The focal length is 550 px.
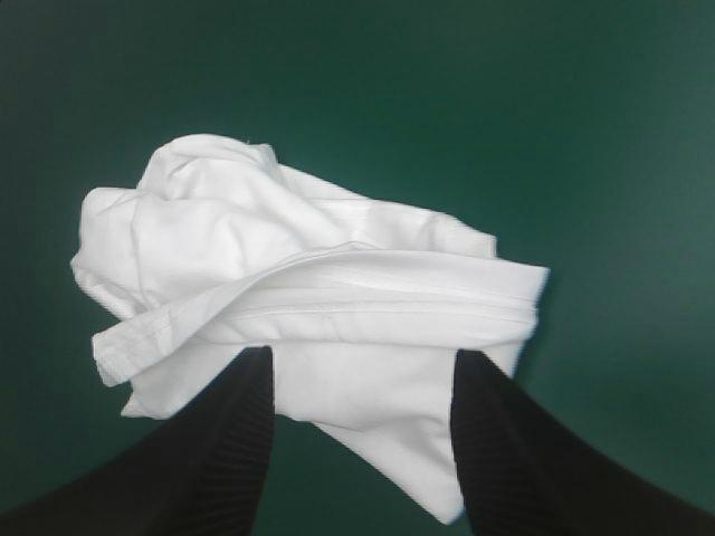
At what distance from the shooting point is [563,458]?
0.256 ft

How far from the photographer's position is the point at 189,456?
0.077m

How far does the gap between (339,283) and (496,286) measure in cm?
7.7

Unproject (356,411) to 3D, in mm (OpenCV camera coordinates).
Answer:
(0, 87, 285)

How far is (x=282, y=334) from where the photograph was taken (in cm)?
29.6

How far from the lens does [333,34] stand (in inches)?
13.60

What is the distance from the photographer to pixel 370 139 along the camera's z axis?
320 mm

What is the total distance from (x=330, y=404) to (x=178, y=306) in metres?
0.096

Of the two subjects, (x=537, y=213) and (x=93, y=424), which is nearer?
(x=537, y=213)

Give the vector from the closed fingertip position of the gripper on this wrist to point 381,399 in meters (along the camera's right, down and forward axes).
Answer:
(0.011, 0.048, 0.158)

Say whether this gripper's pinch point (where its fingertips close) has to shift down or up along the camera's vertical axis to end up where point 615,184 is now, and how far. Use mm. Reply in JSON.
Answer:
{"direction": "up", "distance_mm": 58}

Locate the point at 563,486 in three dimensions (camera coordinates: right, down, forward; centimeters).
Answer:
(2.6, 3.1, 7.0)

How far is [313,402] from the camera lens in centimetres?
29.0

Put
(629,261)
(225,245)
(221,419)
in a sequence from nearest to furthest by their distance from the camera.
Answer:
1. (221,419)
2. (629,261)
3. (225,245)

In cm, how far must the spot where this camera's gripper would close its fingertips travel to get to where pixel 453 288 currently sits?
15.3

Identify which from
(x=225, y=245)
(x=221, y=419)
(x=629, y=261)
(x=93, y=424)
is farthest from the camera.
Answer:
(x=93, y=424)

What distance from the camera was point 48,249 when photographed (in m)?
0.463

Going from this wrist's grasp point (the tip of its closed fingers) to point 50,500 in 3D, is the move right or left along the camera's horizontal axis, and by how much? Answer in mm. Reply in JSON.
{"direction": "left", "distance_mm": 37}

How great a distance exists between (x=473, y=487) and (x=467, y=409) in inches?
0.55

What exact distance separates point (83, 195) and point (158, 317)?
0.674 feet

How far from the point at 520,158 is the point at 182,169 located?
19.4cm

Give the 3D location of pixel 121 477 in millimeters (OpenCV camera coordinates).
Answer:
(-30, 30, 71)

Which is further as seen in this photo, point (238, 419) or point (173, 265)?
point (173, 265)

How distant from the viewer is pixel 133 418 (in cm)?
37.7

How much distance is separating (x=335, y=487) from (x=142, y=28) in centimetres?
37.4

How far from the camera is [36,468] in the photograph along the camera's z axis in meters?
0.422

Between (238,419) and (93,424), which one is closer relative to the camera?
(238,419)
